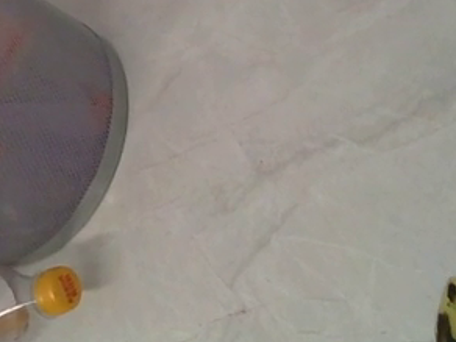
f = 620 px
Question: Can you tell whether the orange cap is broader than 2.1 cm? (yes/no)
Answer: yes

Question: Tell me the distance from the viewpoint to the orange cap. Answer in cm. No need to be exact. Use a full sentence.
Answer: The orange cap sits 40 cm from the camera.

